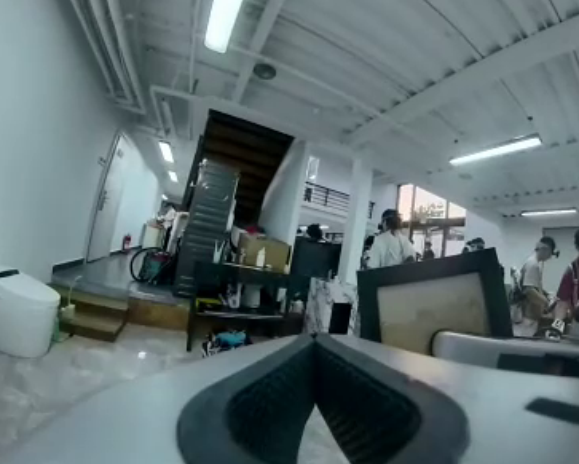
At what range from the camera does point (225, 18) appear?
1.251m

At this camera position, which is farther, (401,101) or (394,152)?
(394,152)

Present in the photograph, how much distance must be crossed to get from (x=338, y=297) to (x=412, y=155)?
246.0 centimetres

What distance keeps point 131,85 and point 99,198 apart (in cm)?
176.2

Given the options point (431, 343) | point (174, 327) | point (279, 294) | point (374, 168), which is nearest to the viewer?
point (431, 343)

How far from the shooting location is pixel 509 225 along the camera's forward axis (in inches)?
177.21

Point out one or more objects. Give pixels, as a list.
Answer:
- white toilet (18, 306)

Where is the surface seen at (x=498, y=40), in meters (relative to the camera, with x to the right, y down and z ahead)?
(1.557, -1.443, 1.103)

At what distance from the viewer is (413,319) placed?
0.154 metres

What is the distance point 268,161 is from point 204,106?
1304 millimetres

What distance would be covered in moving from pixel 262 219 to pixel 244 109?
2.069 meters

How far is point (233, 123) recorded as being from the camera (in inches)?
123.72

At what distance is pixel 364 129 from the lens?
2.886m

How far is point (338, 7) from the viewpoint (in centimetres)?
131.5

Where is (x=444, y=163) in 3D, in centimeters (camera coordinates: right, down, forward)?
(248.0, -109.3, 332.3)

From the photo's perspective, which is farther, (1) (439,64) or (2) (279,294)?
(2) (279,294)

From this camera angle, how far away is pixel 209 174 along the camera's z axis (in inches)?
110.89

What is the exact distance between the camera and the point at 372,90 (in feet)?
7.144
